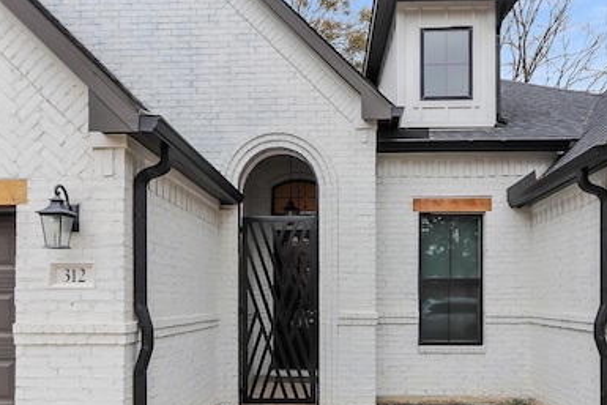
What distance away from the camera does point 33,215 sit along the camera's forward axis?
5.60 m

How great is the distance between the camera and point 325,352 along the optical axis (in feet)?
28.5

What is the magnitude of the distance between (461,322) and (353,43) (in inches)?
593

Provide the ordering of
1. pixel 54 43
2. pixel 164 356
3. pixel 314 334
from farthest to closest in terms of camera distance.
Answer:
pixel 314 334, pixel 164 356, pixel 54 43

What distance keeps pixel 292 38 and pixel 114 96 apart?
4.28 m

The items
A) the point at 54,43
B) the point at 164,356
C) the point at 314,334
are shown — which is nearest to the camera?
the point at 54,43

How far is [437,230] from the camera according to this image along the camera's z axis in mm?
9559

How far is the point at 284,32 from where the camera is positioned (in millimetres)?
9035

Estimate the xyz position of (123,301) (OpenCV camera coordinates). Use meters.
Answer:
(-1.65, 0.93, 5.44)

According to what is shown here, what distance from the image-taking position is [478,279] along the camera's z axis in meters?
9.35

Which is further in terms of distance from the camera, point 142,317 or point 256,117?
point 256,117

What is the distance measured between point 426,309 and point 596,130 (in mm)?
3771

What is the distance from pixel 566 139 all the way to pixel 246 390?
21.0 feet

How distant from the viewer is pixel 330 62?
8.84 m

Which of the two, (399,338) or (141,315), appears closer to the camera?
(141,315)

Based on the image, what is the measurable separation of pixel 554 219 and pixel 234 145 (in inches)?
194

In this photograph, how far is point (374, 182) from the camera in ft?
29.0

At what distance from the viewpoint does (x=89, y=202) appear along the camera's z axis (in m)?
5.55

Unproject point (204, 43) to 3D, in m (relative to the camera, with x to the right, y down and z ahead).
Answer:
(-1.49, -2.40, 9.17)

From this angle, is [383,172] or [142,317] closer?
[142,317]

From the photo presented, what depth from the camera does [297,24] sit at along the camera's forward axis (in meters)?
8.88

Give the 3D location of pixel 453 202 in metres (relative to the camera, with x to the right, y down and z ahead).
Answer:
(2.47, 0.00, 9.39)

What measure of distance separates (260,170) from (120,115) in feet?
22.0
